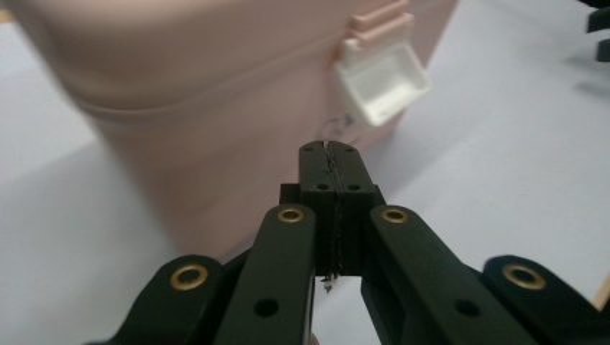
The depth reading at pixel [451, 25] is 40 centimeters.
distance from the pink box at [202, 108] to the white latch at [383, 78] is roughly 10 centimeters
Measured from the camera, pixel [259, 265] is 6 centimeters away.
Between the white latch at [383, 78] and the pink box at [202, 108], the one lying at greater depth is the white latch.
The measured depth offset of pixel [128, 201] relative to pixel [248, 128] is 8 centimeters.
